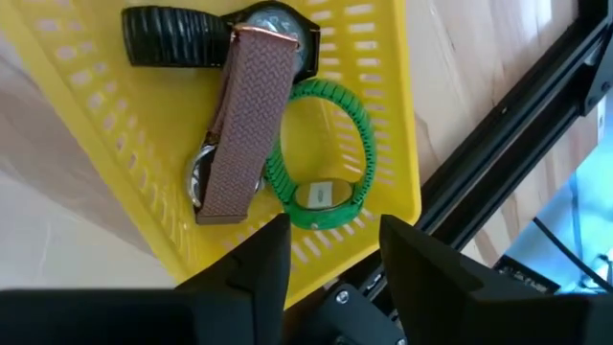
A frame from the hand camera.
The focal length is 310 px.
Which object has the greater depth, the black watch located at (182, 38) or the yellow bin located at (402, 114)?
the yellow bin
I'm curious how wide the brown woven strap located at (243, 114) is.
approx. 0.027 meters
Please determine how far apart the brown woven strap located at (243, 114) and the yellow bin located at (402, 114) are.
approx. 0.066 meters
